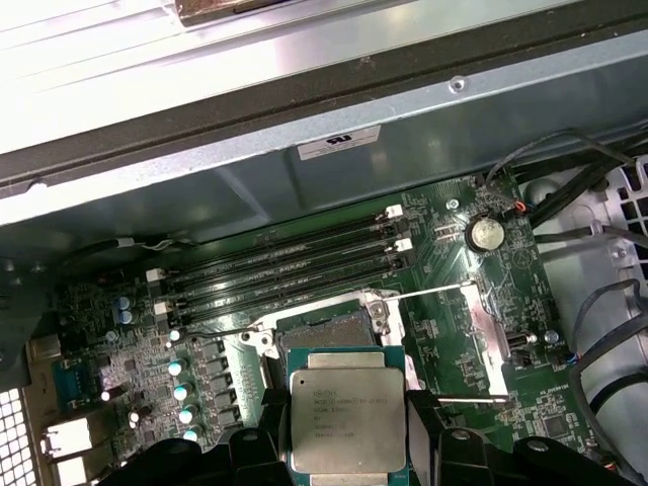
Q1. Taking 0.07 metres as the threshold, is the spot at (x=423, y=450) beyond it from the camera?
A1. yep

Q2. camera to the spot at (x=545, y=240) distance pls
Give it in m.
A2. That's 0.263 metres.

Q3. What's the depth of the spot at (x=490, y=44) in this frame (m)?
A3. Depth: 0.105 metres.

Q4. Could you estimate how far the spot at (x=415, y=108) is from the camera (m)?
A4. I'd estimate 0.105 metres.

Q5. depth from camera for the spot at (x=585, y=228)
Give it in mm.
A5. I'd say 263 millimetres.

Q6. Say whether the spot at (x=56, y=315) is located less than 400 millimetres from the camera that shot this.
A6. yep

